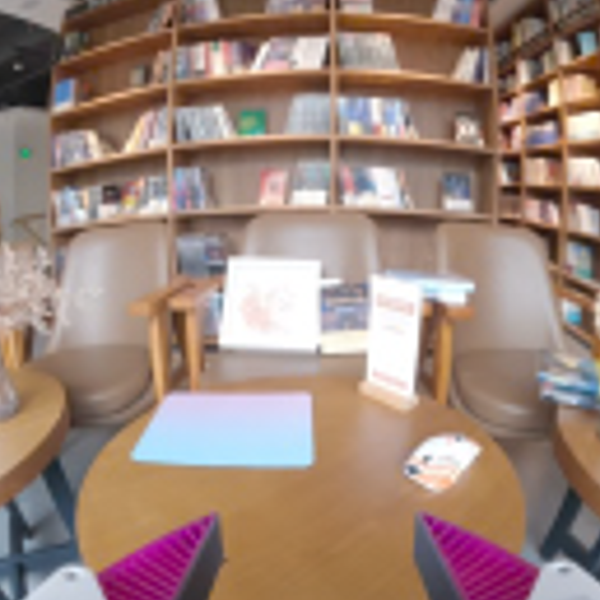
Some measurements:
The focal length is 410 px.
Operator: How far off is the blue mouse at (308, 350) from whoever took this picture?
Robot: There isn't a blue mouse in this view.
Operator: Quick one: the white upright panel at (272, 304) nearer the lens than the surface at (476, 169)?
Robot: Yep
Operator: Give the pixel coordinates of a round wooden table.
Robot: (313, 546)
